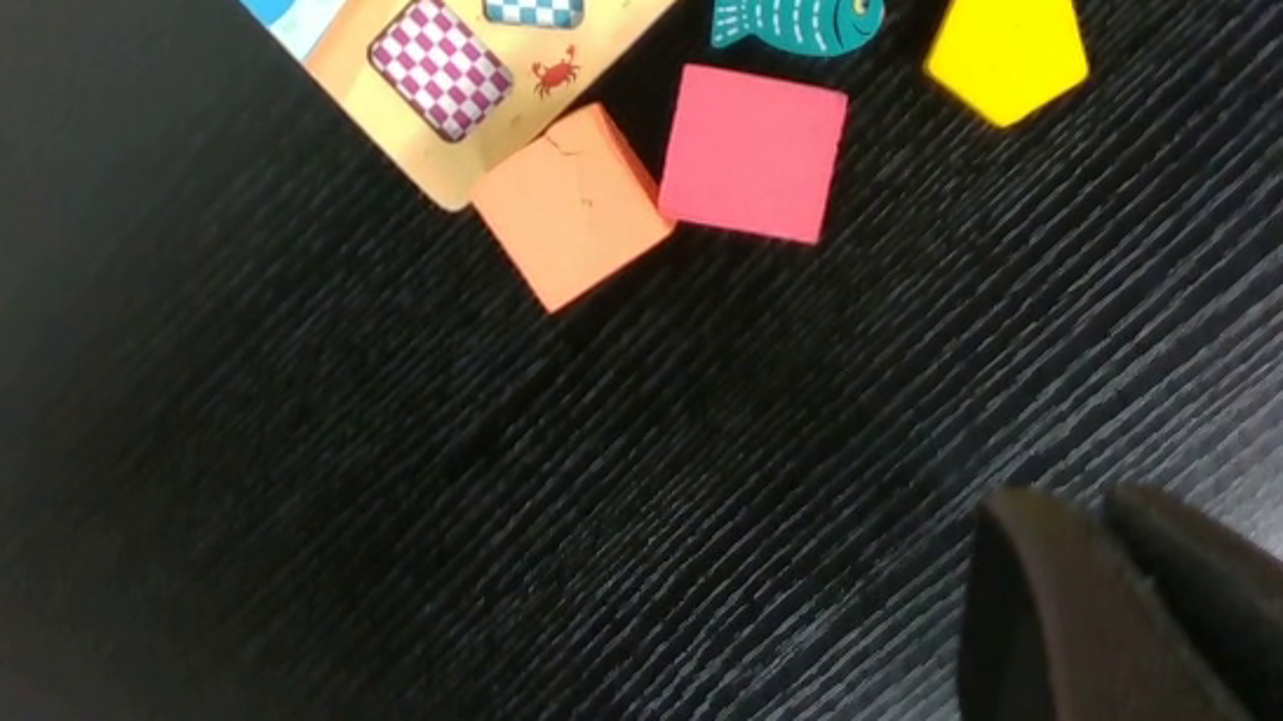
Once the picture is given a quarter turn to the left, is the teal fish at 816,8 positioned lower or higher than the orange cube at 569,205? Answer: higher
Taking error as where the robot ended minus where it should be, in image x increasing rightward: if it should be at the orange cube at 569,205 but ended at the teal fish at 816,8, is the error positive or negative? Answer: positive
